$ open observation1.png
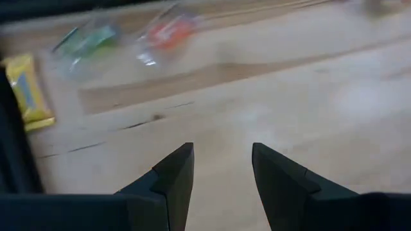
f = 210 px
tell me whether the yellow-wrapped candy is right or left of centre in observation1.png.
left
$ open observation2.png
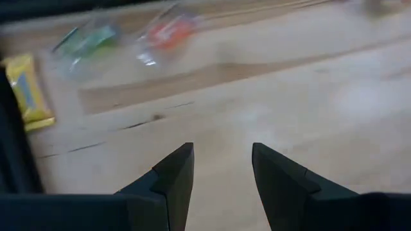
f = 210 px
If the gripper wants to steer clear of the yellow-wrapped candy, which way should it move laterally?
right
